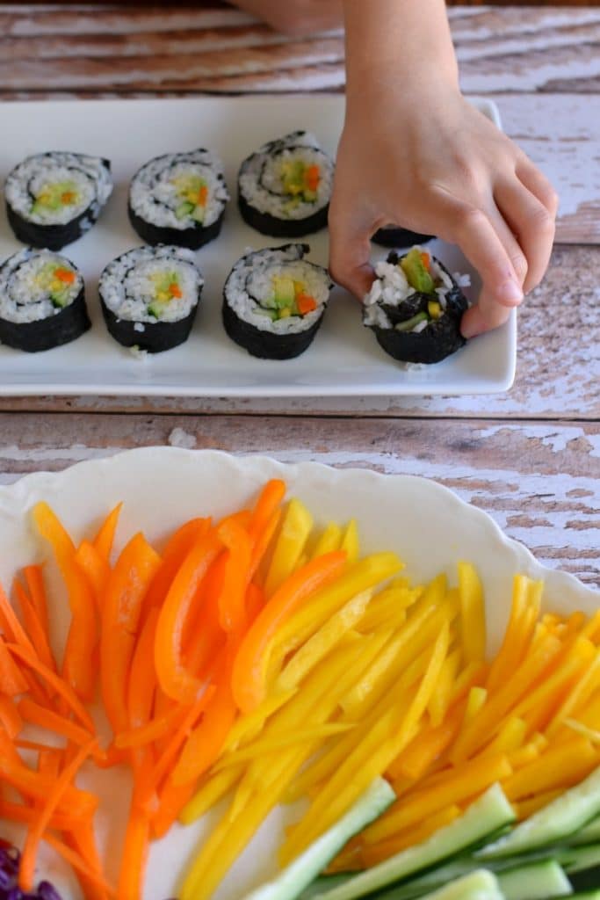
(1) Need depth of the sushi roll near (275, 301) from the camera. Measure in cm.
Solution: 56.8
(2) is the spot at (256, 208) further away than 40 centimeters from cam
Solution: Yes.
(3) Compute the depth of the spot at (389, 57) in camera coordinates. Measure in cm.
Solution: 57.7
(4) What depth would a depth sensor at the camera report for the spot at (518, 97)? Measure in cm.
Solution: 63.9
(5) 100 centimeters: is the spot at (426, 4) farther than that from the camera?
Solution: No.
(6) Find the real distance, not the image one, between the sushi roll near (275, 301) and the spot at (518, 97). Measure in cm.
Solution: 15.1
